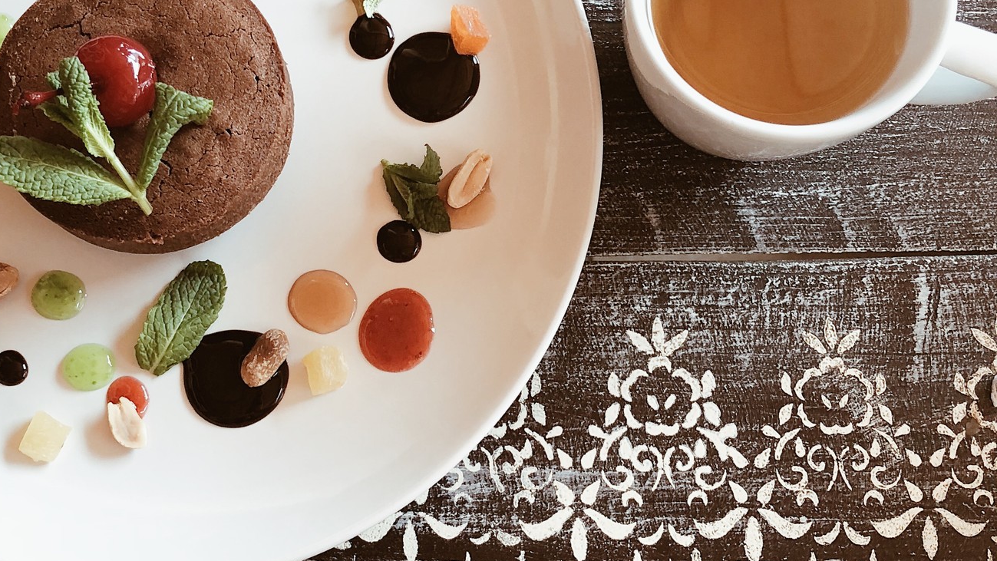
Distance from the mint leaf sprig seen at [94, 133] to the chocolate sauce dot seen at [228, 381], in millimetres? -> As the crow flies, the chocolate sauce dot seen at [228, 381] to the mint leaf sprig seen at [94, 133] is 84 millimetres.
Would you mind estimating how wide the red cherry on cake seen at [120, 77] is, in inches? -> In reality, the red cherry on cake seen at [120, 77] is 0.9 inches wide.
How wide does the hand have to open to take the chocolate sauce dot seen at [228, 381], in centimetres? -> The width of the chocolate sauce dot seen at [228, 381] is 2.8 centimetres.
